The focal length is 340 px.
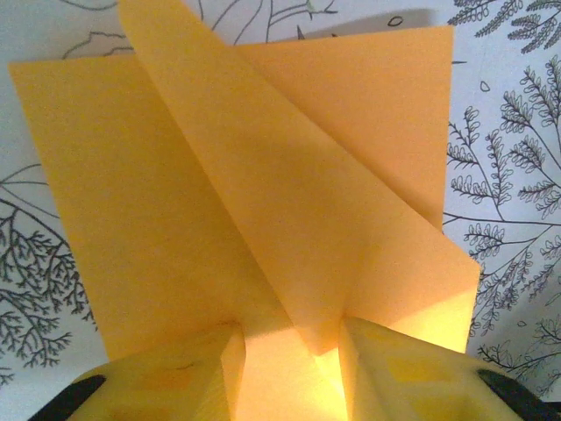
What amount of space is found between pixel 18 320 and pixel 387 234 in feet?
0.300

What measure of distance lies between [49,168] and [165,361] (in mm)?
46

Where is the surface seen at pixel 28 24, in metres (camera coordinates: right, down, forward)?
(-0.046, -0.033, 0.061)

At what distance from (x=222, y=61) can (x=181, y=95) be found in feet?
0.036

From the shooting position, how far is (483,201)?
0.112 meters

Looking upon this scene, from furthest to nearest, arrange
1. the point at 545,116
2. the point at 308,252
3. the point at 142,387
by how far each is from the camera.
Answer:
the point at 545,116
the point at 308,252
the point at 142,387

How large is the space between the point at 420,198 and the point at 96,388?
9.1 centimetres

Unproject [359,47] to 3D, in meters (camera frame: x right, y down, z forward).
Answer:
(0.018, -0.039, 0.082)

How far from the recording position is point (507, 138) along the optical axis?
0.353 ft

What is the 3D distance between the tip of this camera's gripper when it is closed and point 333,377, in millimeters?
24

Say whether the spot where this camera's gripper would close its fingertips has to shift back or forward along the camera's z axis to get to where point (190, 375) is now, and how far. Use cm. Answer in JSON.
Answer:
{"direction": "back", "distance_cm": 2.9}

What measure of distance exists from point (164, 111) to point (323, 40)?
0.040 meters

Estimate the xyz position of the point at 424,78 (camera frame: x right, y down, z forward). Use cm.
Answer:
(3.7, -3.5, 9.0)

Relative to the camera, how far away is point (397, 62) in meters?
0.086

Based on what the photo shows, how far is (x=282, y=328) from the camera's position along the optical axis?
94mm

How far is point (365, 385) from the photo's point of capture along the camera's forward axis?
66mm

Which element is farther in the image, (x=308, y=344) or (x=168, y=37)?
(x=308, y=344)

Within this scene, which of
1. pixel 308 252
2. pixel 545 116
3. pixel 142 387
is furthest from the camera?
pixel 545 116

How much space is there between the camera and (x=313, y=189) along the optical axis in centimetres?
8.6

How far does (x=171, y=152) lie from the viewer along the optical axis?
0.073m

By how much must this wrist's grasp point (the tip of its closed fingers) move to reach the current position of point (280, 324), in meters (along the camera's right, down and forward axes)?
(-0.003, -0.003, -0.001)

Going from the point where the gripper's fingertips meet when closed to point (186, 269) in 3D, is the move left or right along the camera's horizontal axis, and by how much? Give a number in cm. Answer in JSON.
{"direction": "left", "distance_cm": 2.5}

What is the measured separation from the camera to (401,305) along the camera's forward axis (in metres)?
0.104

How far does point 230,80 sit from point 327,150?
0.028 m

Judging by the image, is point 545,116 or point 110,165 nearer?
point 110,165

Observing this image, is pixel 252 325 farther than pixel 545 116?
No

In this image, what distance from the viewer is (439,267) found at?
0.105m
